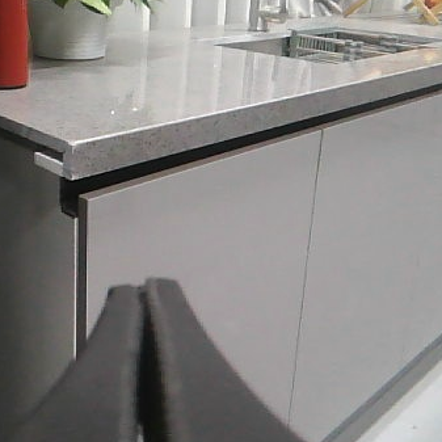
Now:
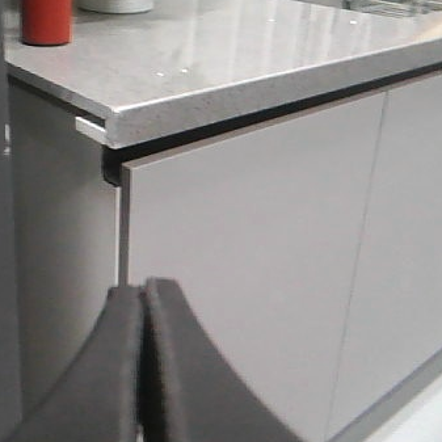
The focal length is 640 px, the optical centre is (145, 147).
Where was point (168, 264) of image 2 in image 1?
hidden
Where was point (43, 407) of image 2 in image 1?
on the gripper
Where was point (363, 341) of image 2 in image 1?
[315, 372]
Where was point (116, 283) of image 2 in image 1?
[74, 313]
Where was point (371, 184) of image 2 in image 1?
[314, 216]
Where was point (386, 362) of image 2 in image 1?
[338, 394]
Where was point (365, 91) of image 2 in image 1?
[303, 128]
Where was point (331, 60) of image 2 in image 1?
[270, 99]
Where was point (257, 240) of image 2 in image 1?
[209, 270]
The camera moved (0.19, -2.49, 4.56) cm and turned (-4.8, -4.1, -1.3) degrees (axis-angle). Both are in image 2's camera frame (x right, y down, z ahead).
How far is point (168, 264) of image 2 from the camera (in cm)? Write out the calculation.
Same point in image 1: hidden, so can't triangulate
Estimated depth ≈ 77.9 cm
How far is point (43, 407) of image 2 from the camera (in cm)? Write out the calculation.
Same point in image 1: it moves with the camera, so can't triangulate
Estimated depth ≈ 7.5 cm
